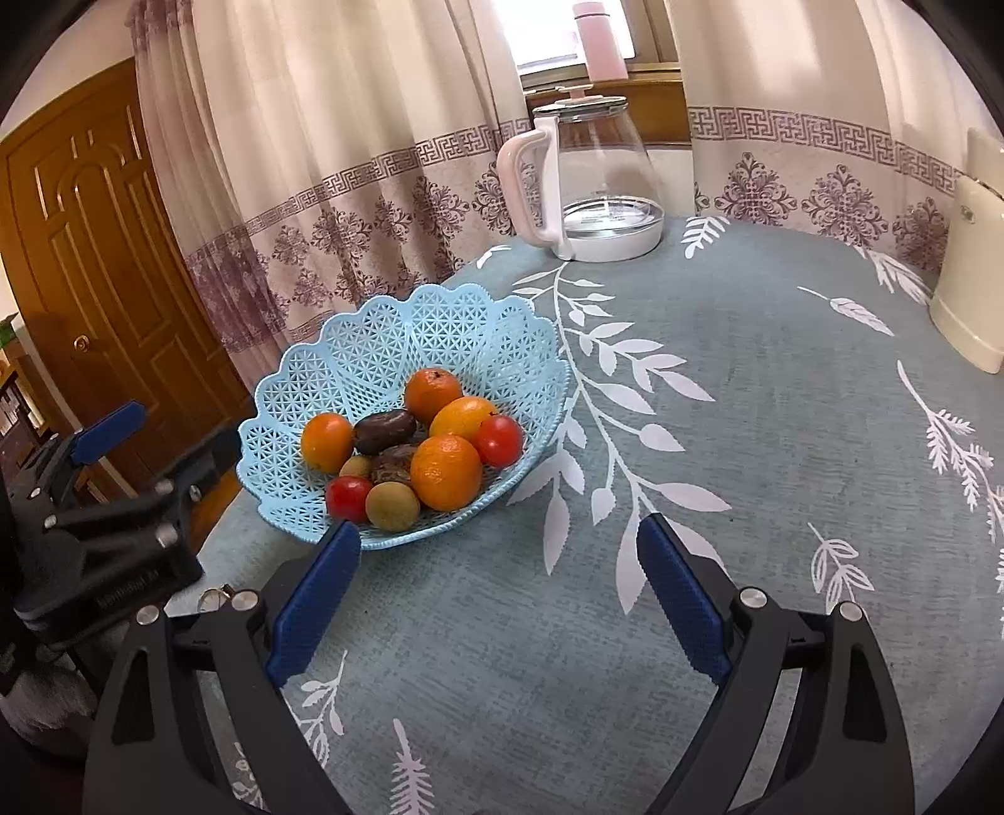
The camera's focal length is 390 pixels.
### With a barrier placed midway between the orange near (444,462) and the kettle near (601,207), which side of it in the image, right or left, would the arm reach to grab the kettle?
right

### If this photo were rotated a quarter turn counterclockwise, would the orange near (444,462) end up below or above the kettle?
below

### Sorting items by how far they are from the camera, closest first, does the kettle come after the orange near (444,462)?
yes

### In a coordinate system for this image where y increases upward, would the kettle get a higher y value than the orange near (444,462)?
yes

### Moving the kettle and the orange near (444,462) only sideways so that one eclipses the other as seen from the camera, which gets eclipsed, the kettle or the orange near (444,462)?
the kettle

